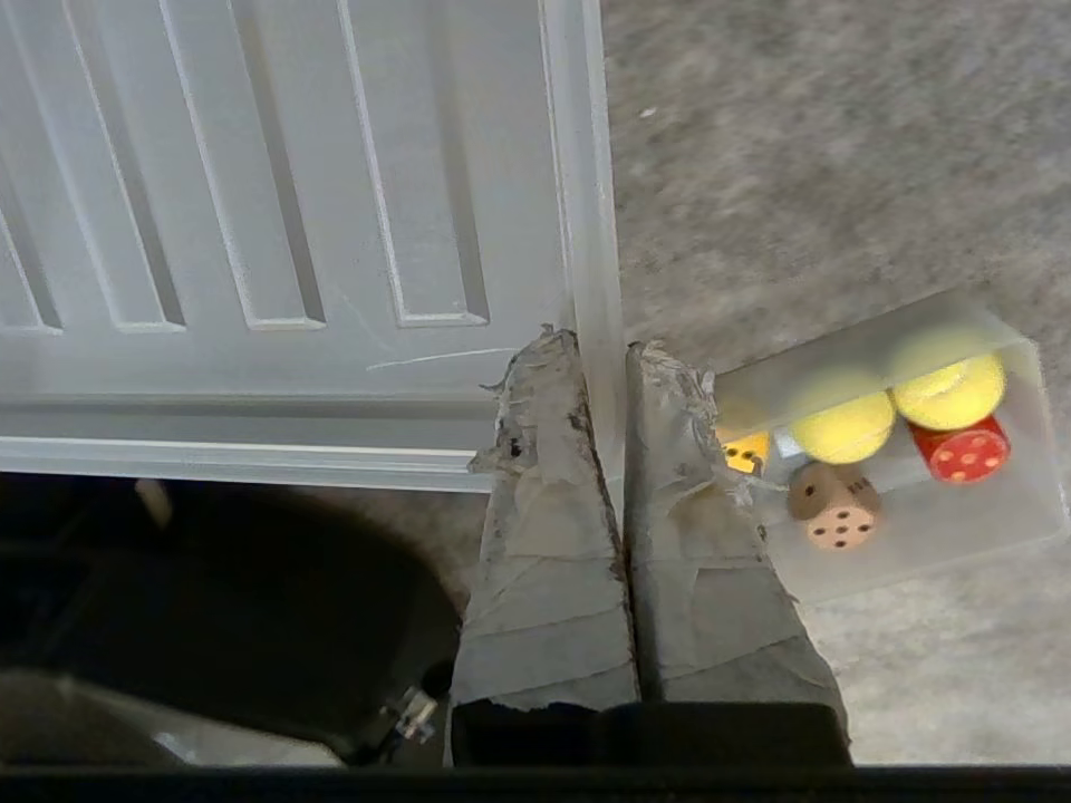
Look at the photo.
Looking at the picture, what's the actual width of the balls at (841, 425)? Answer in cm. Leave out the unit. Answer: 6.2
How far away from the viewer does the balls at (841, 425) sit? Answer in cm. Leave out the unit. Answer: 45.9
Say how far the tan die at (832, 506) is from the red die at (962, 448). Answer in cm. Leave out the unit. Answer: 9.2
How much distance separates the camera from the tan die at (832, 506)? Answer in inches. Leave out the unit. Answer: 20.3
